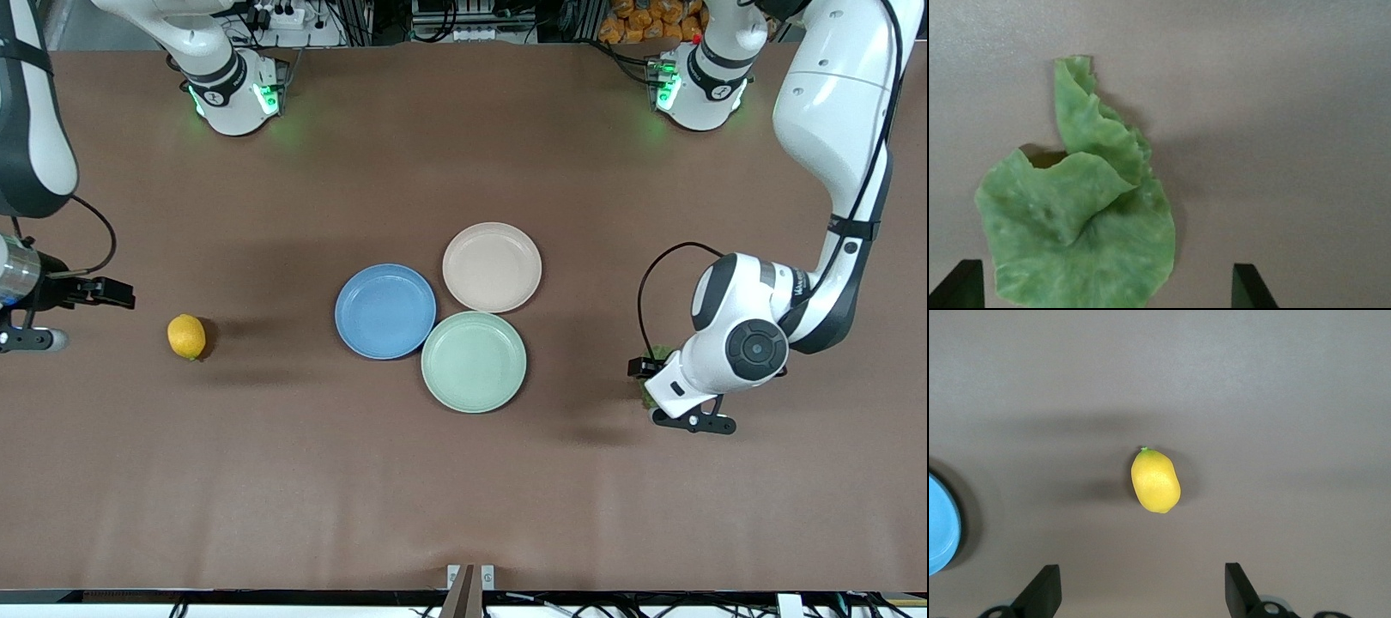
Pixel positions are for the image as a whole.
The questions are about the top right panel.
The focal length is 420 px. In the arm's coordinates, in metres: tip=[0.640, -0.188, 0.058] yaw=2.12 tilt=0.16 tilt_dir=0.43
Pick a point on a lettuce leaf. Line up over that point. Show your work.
Lettuce leaf: at (1078, 226)
Spot straight below the gripper: (1116, 219)
Error right in the image ≈ -0.019 m
Error up in the image ≈ -0.002 m
Image right, in the arm's axes = (cos(yaw), sin(yaw)) = (cos(2.12), sin(2.12)) = (-0.522, 0.853)
Image up, in the arm's axes = (-sin(yaw), cos(yaw)) = (-0.853, -0.522)
Move = error right × image right + error up × image up = -0.019 × (-0.522, 0.853) + (-0.002) × (-0.853, -0.522) = (0.012, -0.015) m
Goal = tip + move = (0.640, -0.188) + (0.012, -0.015) = (0.652, -0.203) m
Distance to move = √(0.012² + (-0.015)²) = 0.019 m
Already lined up (within 0.02 m)? 0.019 < 0.02, so yes
